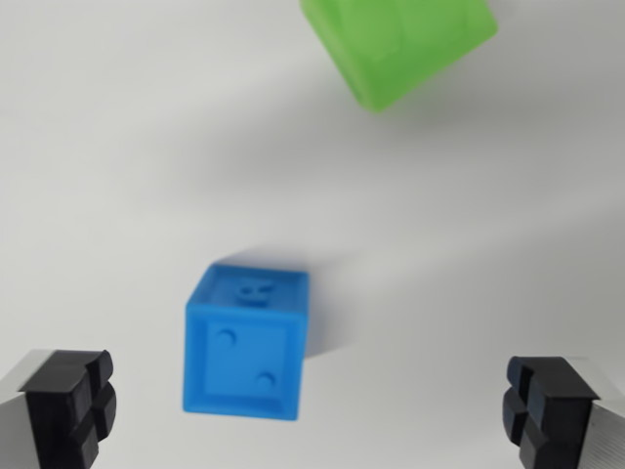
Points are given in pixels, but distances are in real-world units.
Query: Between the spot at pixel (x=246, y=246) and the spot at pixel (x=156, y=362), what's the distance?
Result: 8.6 centimetres.
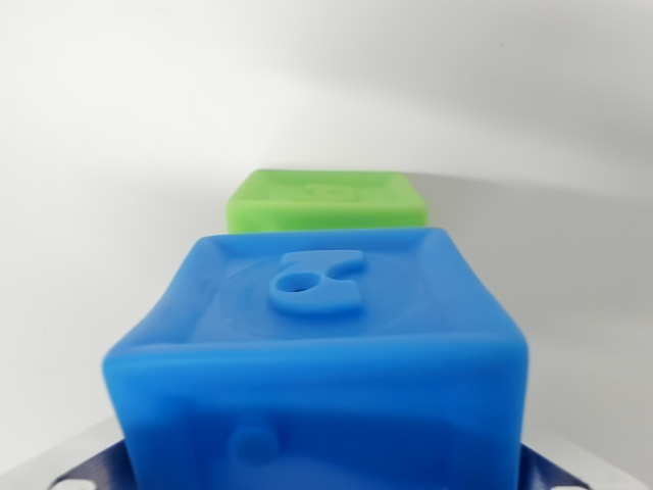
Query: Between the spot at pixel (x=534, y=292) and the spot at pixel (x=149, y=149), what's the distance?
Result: 15.0 centimetres.
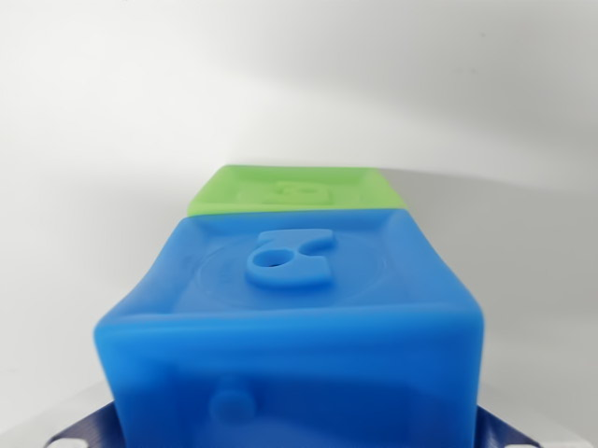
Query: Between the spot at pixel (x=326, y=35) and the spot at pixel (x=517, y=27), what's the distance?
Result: 5.9 centimetres.
